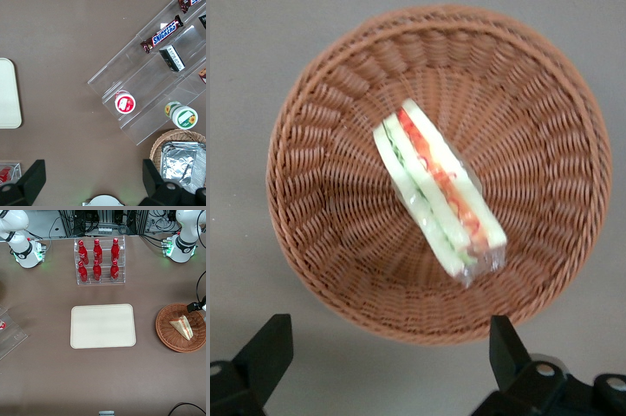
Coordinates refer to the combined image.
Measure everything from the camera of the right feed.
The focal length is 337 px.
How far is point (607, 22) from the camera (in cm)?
30.2
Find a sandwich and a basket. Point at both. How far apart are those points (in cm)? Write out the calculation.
Sandwich: at (438, 204), depth: about 23.4 cm
Basket: at (339, 287), depth: about 32.0 cm
Offset in the image plane: about 11.8 cm
Depth offset = 32.0 - 23.4 = 8.6 cm
Distance = sqrt(offset in the image plane^2 + depth offset^2) = sqrt(11.8^2 + 8.6^2) = 14.6 cm
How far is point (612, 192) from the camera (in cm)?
34.1
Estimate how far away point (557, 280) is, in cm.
30.4
